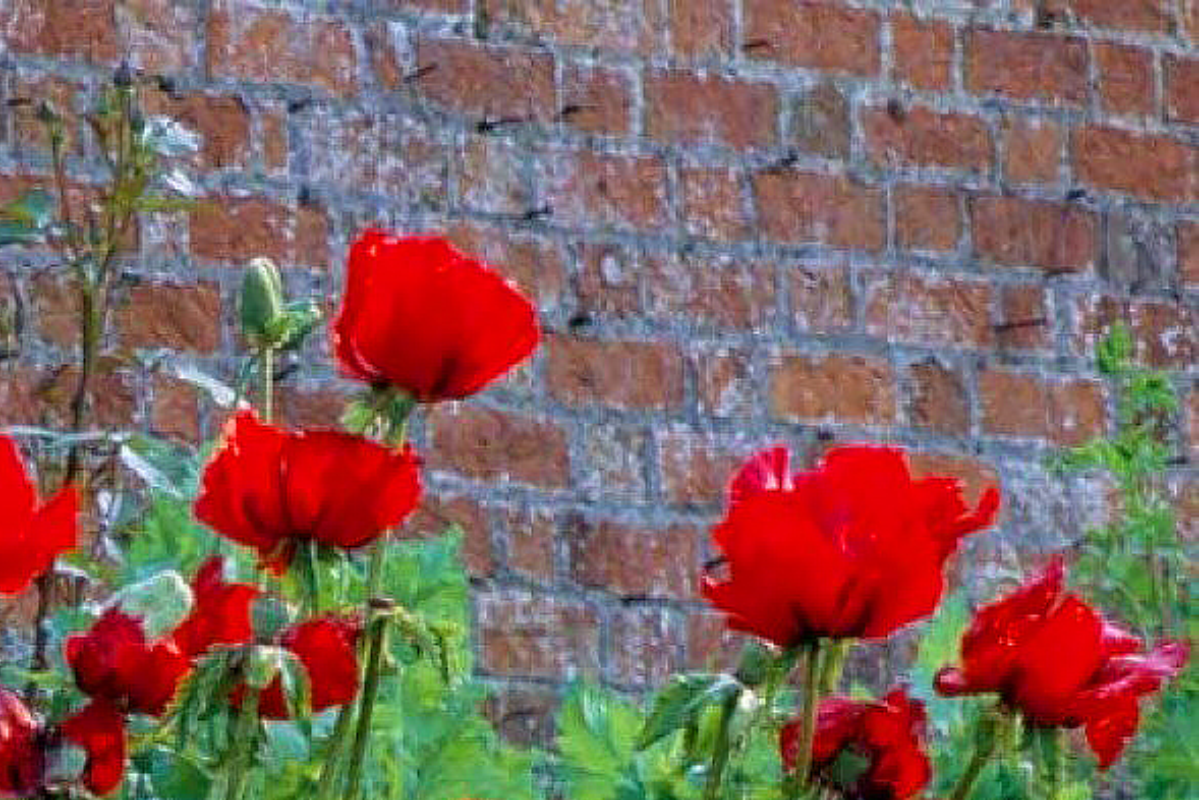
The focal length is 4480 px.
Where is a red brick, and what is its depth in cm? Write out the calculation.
Pixel: (479, 78)
Edge pixels: (379, 64), (554, 90)
Size in the image = sqrt((554 - 379)^2 + (90 - 64)^2) = 177 px
True size: about 19.7 cm
Depth = focal length * true size / size in the image = 4480 * 19.7 / 177 = 498.6 cm
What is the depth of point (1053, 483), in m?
5.419
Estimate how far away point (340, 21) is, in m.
4.897
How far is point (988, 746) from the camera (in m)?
2.514
